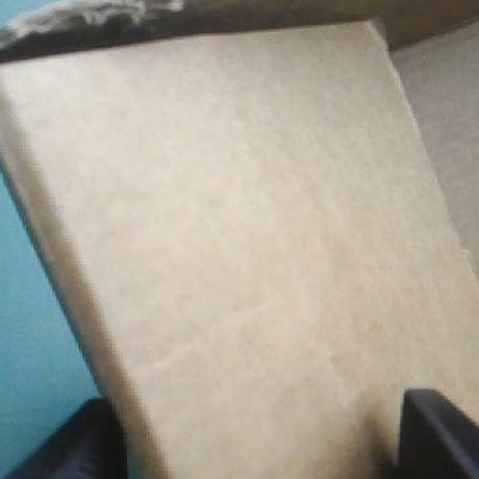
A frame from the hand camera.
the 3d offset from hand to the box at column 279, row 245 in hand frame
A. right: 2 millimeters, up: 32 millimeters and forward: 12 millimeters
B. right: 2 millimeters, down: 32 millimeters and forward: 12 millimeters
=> A. right: 2 millimeters, up: 32 millimeters and forward: 12 millimeters
